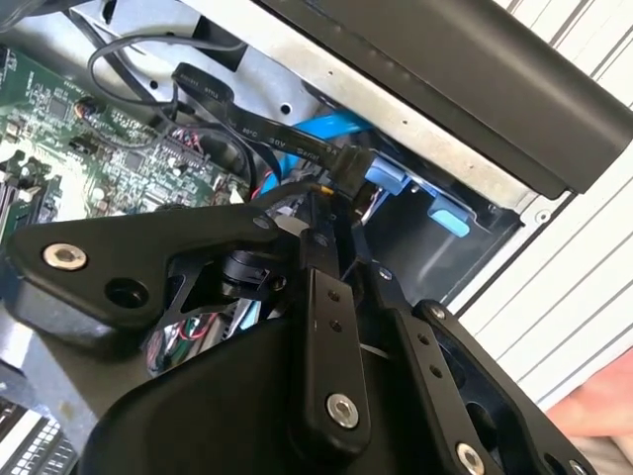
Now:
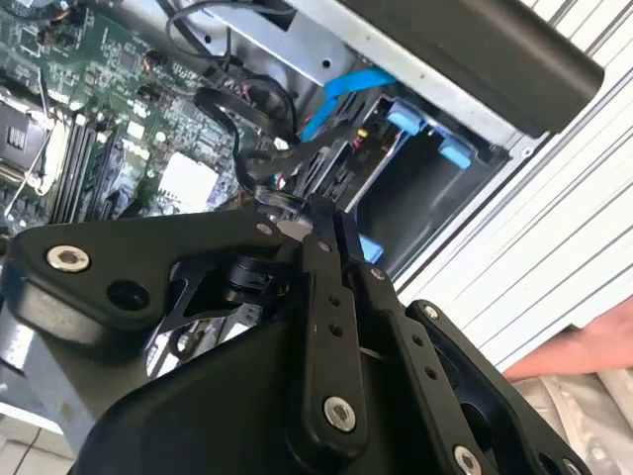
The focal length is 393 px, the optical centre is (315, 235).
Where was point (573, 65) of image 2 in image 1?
[596, 107]
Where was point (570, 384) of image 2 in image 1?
hidden
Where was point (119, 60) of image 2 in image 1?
[48, 108]
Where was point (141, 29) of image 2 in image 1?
[74, 72]
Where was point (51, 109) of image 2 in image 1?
out of view
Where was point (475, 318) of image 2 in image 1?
hidden
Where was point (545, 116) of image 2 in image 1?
[566, 171]
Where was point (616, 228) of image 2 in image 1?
[617, 283]
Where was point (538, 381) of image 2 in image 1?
hidden
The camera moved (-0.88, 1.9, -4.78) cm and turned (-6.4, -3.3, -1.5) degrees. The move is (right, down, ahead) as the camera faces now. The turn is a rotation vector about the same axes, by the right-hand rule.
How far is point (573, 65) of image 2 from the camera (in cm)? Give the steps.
Match in image 1: (596, 107)
Lens distortion: small
Without the rotation = (596, 107) rotated by (6.4, 3.3, 1.5) degrees = (650, 58)
Disparity in x = 650 - 573 = 77 px
Pixels from centre = 650 - 315 = 335 px
Depth = (focal length · move right - pixels from centre · move ahead) / disparity = (393 · (-0.88) - 335 · (-4.78)) / 77 = (-345.84 - (-1601.3)) / 77 = 1255.46 / 77 = 16.3 cm
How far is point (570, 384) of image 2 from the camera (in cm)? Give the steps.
Match in image 1: hidden, so can't triangulate
Depth ≈ 63.6 cm
